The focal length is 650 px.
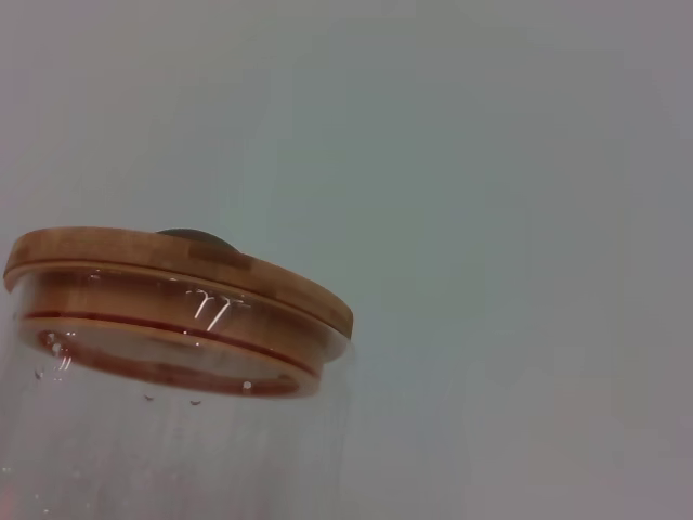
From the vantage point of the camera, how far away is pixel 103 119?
0.42 meters

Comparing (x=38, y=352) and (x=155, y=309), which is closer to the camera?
(x=155, y=309)

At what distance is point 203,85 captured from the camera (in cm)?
44.7

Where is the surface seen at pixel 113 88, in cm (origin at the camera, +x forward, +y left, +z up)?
(43.1, 15.7, 11.4)

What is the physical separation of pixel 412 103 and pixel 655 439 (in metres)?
0.26

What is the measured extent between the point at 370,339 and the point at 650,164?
20.8 cm

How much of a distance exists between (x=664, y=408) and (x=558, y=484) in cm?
7.3

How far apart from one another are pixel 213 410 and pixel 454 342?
0.15 metres

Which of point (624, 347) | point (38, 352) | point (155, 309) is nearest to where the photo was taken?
point (155, 309)

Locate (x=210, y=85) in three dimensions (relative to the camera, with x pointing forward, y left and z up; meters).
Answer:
(0.448, 0.098, 0.121)

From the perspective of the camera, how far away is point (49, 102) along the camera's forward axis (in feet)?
1.36

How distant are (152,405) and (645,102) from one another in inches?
13.96

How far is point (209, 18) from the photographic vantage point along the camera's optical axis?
461 mm

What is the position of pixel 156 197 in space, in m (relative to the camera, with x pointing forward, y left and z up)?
(0.418, 0.125, 0.042)

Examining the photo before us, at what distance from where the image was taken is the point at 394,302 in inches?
15.93

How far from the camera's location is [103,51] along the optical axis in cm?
43.8

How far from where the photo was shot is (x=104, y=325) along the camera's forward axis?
0.24m

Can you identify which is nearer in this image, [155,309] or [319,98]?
[155,309]

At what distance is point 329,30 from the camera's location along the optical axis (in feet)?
1.54

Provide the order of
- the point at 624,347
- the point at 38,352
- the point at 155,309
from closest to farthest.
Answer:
the point at 155,309, the point at 38,352, the point at 624,347

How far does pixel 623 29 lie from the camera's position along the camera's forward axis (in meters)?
0.46

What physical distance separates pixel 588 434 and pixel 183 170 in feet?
0.96
